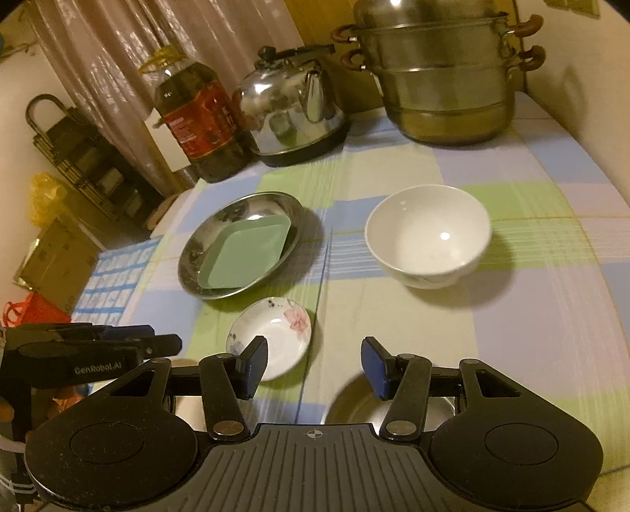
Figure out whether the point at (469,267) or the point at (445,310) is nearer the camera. the point at (469,267)
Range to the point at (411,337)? 26.9 cm
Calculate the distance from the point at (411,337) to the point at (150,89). 198.1 cm
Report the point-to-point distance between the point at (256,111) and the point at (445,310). 49.4 cm
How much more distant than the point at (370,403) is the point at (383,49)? 11.5 cm
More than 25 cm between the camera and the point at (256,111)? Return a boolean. true
